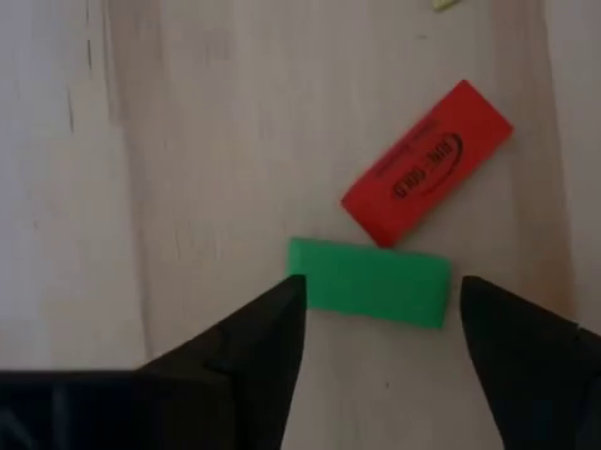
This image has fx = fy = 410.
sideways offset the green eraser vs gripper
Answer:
Left: 0.5 cm
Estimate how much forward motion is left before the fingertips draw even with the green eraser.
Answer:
1.0 cm
